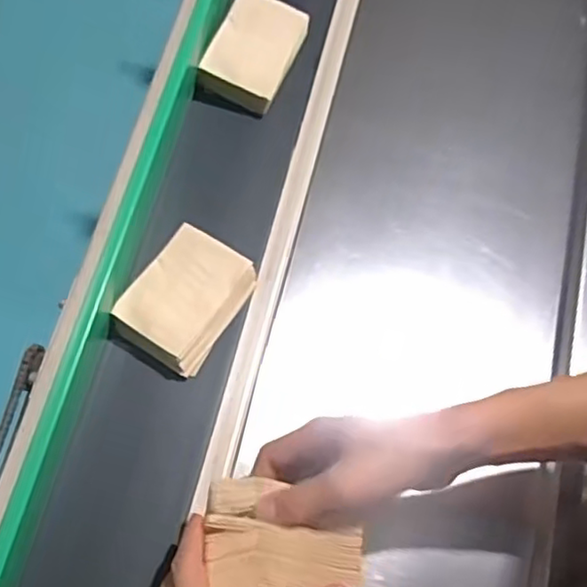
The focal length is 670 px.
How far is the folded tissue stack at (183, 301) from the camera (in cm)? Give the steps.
Opposite edges: (223, 243), (145, 353)
Actual span ≈ 10.6 cm
Span in pixels = √((223 - 145)² + (353 - 243)²) = 135 px
Distance from the camera = focal length · actual span / span in pixels = 670 · 10.6 / 135 = 52.6 cm
